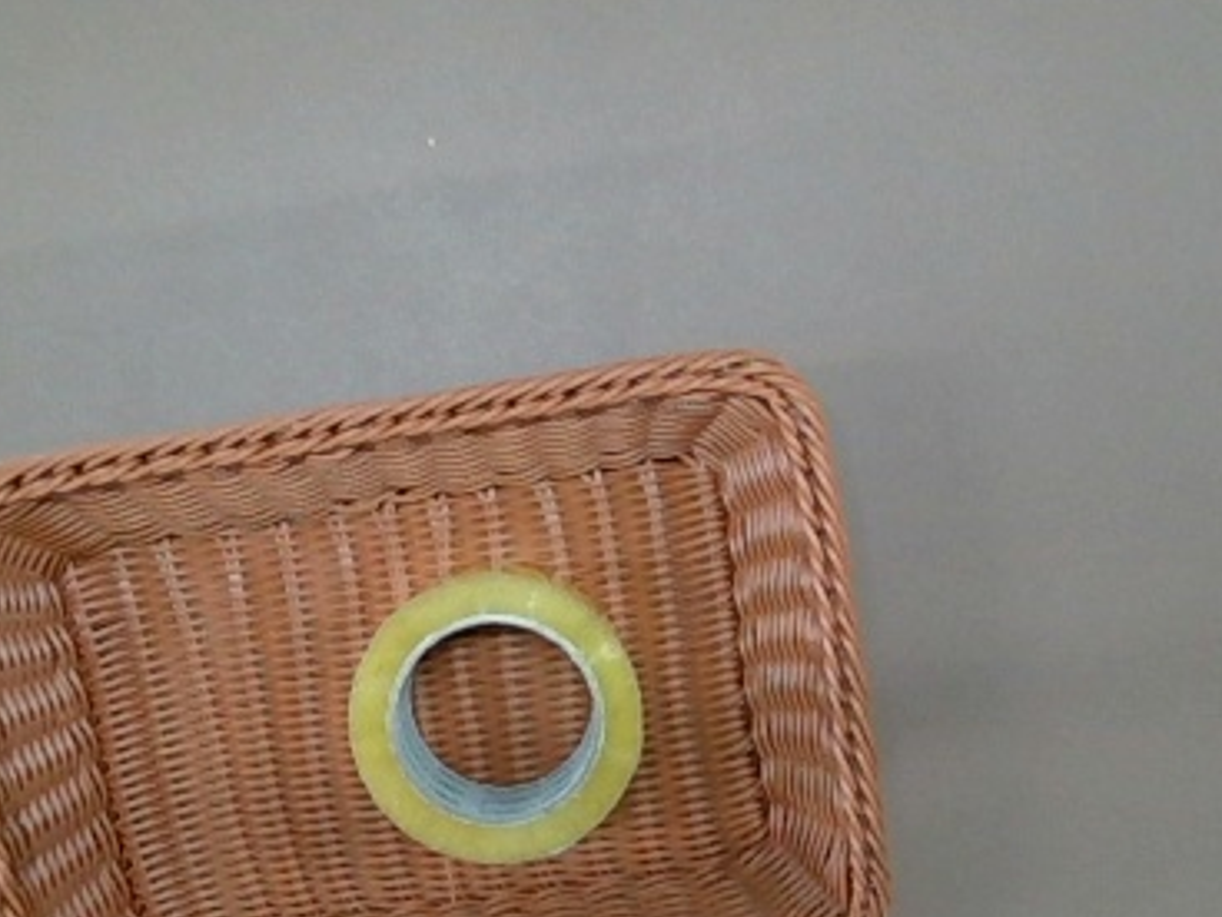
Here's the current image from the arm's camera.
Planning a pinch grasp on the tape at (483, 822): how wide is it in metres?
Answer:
Around 0.111 metres
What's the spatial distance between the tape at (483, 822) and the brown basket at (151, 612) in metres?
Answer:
Around 0.165 metres
